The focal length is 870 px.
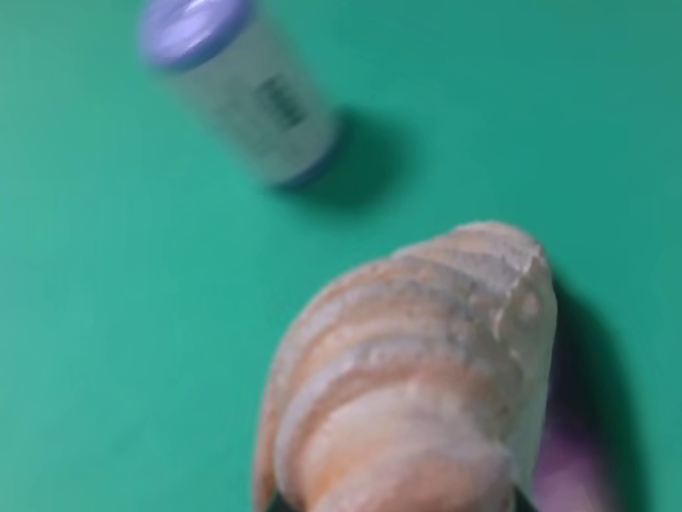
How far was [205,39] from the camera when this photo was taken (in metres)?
0.423

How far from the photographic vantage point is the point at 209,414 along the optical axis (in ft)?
1.517

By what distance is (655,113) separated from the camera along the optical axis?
0.453m

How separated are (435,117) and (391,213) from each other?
6.7 centimetres

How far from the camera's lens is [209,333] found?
48.9 cm

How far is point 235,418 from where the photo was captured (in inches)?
17.91

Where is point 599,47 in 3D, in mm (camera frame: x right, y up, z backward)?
(144, 116, -488)

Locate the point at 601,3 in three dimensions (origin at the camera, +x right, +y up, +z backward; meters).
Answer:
(0.150, 0.145, -0.504)

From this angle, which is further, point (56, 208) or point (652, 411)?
point (56, 208)

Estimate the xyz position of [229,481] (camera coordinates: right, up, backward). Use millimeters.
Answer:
(-56, -113, -438)

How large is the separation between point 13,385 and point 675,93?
16.10 inches

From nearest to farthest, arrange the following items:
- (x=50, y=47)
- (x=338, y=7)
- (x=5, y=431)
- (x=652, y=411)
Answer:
(x=652, y=411), (x=5, y=431), (x=338, y=7), (x=50, y=47)

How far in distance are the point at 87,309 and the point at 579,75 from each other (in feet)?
1.047

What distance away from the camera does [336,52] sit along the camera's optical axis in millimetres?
565

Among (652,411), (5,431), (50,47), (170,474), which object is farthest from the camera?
(50,47)

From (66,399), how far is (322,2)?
307mm

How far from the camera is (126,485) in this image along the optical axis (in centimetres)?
46.0

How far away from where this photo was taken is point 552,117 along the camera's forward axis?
18.72 inches

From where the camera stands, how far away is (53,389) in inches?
20.16

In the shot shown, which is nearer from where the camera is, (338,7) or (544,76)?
(544,76)

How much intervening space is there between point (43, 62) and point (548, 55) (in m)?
0.394

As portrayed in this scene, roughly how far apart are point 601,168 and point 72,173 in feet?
1.161

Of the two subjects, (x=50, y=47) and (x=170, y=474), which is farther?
(x=50, y=47)
